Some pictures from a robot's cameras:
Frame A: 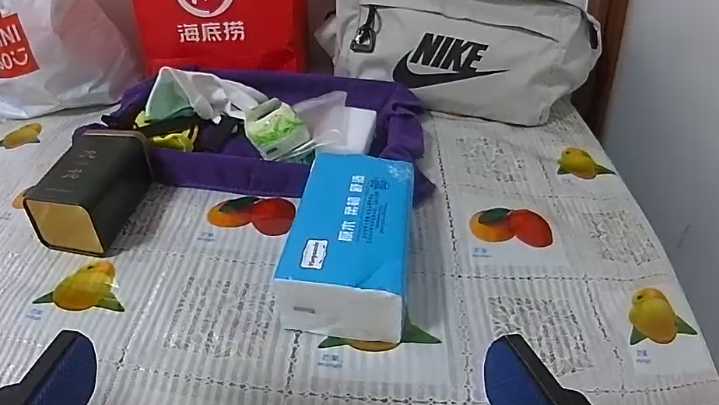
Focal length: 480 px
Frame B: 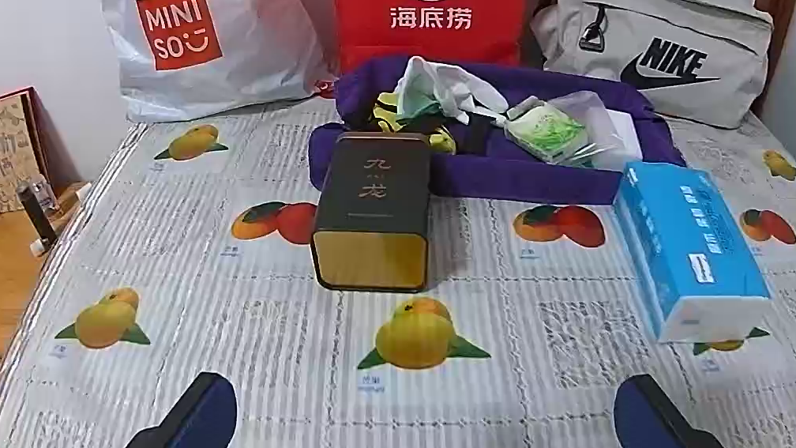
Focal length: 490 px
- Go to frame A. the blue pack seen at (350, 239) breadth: 0.087 m
